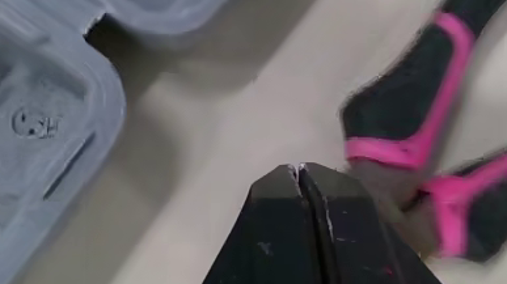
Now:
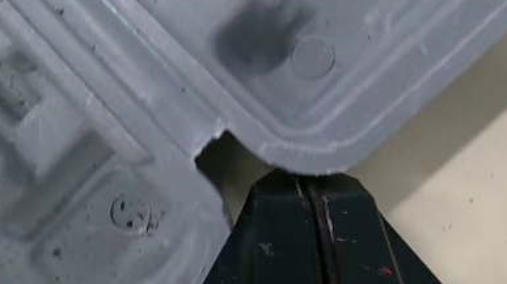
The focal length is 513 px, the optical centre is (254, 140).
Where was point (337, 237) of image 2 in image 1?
on the gripper
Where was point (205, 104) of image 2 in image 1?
moved
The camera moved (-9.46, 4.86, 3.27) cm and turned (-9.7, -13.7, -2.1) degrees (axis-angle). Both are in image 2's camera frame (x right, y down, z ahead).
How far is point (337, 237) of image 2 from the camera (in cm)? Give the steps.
In image 1: it moves with the camera, so can't triangulate
Estimated depth ≈ 7.2 cm
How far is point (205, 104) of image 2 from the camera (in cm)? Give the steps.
In image 1: it moved, so can't triangulate
Estimated depth ≈ 8.4 cm
